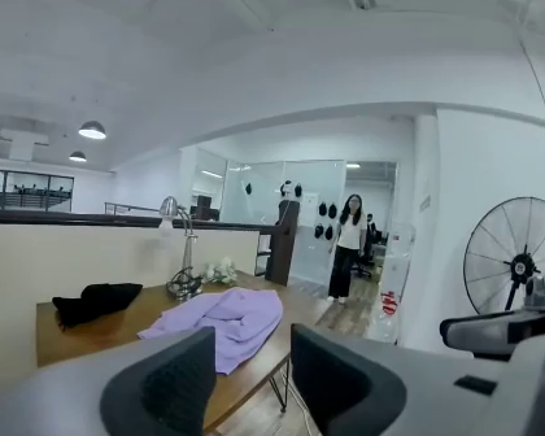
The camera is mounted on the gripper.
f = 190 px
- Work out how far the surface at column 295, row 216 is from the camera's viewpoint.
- 75.6 inches.
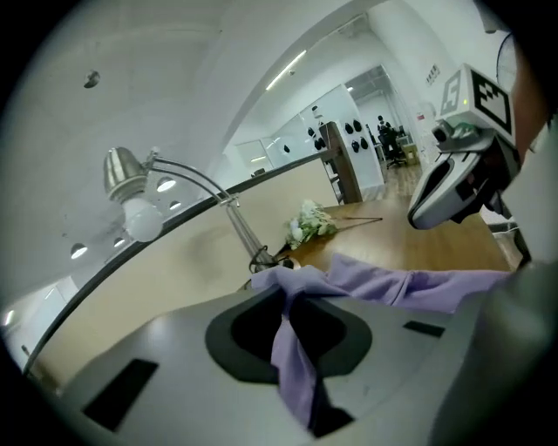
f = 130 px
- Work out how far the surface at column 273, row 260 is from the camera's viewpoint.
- 12.1 inches.
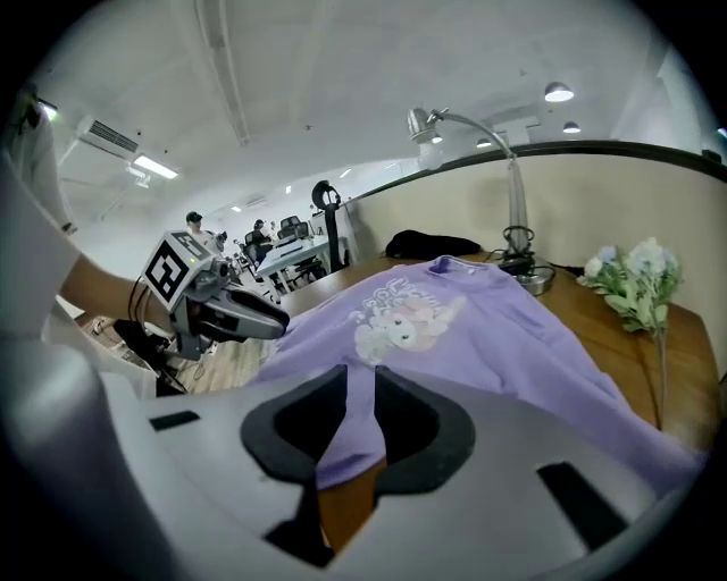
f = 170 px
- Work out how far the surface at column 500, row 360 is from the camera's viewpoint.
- 6.1 inches.
